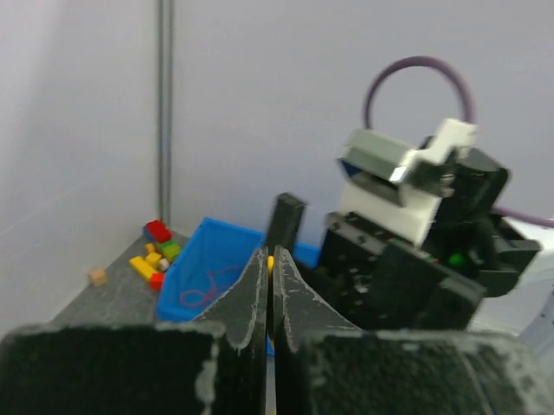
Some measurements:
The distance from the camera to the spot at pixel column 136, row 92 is 75.7 cm.
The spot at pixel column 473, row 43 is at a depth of 63.4 cm.
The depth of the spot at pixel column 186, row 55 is 79.1 cm.
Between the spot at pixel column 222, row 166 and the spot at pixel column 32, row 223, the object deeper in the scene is the spot at pixel column 222, row 166.
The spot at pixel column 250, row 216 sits 94.7 cm from the camera.
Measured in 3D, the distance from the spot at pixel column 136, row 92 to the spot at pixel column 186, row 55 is 13.3 cm.
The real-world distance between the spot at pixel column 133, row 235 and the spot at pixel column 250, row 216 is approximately 29.1 cm.
